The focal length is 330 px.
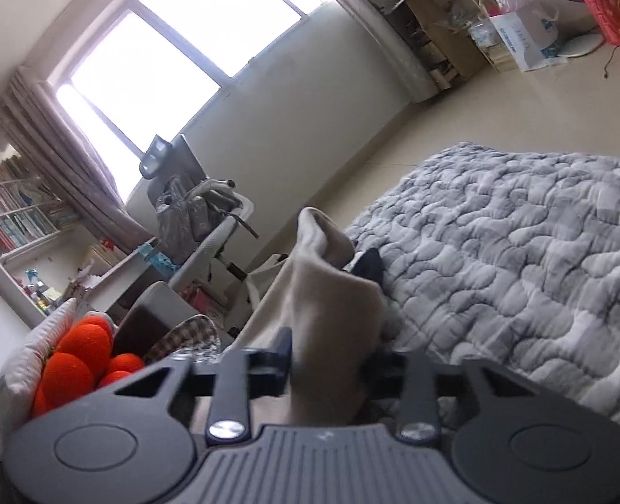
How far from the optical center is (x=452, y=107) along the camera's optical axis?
167.2cm

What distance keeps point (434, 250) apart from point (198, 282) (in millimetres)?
2020

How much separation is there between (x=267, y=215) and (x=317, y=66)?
43.93 inches

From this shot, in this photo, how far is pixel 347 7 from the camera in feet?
5.787

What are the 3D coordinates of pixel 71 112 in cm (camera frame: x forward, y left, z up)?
(180.9, 180.0, 104.9)

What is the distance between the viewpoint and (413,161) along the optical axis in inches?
61.33

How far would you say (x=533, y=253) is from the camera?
124 mm

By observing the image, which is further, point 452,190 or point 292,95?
point 292,95

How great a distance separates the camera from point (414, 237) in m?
0.215

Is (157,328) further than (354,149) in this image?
No

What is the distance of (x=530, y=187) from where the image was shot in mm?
156

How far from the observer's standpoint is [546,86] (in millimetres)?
990

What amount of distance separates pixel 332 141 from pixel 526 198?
84.43 inches

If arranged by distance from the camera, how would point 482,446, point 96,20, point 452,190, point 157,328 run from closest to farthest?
1. point 482,446
2. point 452,190
3. point 157,328
4. point 96,20

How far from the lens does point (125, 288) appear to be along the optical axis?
1446 mm

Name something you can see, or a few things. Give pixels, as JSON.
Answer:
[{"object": "beige fleece garment", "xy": [334, 317]}]

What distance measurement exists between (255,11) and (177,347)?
2296mm

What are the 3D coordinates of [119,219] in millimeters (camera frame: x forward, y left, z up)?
(1940, 1285, 220)
